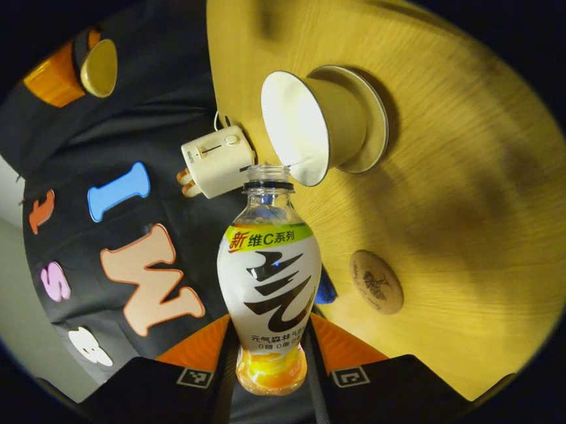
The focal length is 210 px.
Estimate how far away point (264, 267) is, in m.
0.093
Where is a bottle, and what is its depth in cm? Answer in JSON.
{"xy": [270, 256], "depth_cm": 9.3}
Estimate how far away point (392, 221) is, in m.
0.167
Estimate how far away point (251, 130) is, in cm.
41.2
